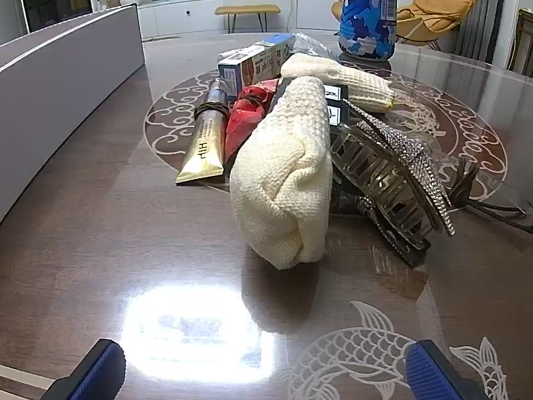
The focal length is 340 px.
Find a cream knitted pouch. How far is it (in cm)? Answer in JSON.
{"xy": [282, 169], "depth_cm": 14.4}
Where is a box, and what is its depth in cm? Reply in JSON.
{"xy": [261, 61], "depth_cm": 34.1}
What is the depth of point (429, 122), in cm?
30.7
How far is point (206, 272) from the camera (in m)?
0.178
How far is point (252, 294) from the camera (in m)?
0.169
